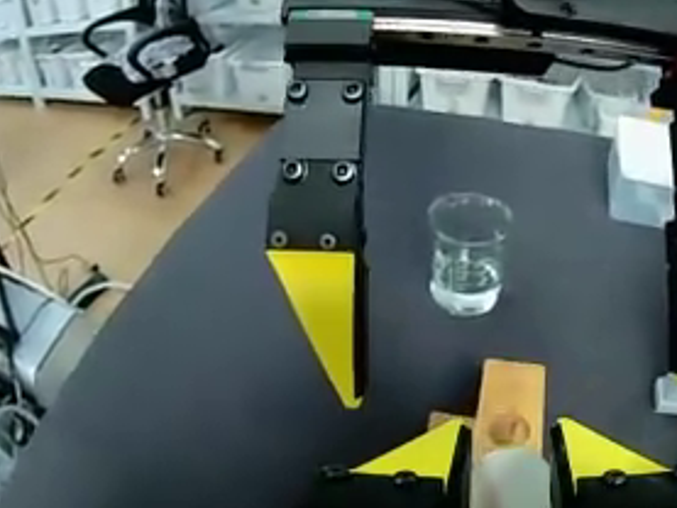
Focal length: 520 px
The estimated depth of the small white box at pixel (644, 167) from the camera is 0.448 m.
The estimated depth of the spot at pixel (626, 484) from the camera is 0.076 m.
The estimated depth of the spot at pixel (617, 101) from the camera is 1.725 m.
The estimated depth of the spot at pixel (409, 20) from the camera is 0.125 m.
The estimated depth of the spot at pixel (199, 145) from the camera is 2.260 m.
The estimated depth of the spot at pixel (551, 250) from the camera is 0.461 m.
